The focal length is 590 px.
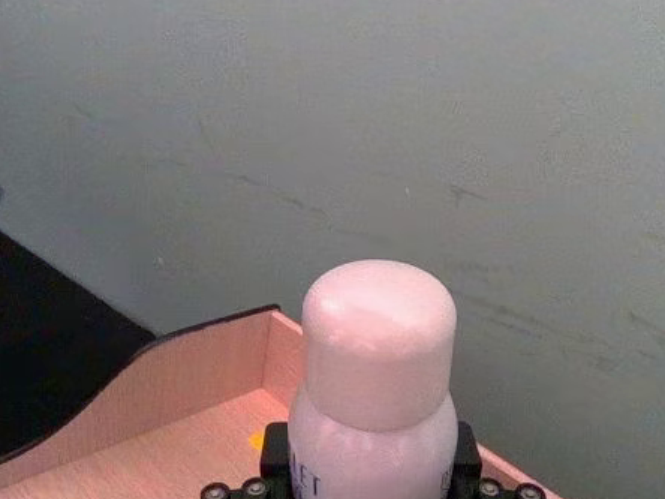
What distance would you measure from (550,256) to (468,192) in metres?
0.058

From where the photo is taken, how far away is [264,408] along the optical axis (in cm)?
34.9

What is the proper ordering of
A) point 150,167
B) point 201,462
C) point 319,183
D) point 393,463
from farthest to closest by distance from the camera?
point 150,167 → point 319,183 → point 201,462 → point 393,463

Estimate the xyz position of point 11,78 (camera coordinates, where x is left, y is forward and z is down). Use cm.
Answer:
(34.7, 64.0, -18.5)

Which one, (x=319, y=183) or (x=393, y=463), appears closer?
(x=393, y=463)

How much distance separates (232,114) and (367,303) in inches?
13.56

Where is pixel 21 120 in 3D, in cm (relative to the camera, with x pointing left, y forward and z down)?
(33.8, 64.5, -14.0)

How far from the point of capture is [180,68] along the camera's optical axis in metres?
0.463

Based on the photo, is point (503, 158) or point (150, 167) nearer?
point (503, 158)

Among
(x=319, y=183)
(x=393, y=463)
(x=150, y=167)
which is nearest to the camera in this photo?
(x=393, y=463)

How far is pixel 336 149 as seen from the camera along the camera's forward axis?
1.262 ft

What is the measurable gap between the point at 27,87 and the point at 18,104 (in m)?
0.030

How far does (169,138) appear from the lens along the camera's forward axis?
0.491 m

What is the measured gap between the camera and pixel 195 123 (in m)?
0.466

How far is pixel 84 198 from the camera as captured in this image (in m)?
0.598

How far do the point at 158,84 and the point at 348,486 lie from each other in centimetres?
42.7

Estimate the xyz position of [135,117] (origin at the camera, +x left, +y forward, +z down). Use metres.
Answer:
(0.171, 0.514, -0.114)

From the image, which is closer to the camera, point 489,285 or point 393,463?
point 393,463

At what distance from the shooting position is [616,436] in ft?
1.015

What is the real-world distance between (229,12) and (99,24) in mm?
168

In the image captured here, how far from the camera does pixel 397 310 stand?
120 mm

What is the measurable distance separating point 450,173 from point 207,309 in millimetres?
264

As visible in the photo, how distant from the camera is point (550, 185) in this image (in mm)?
302
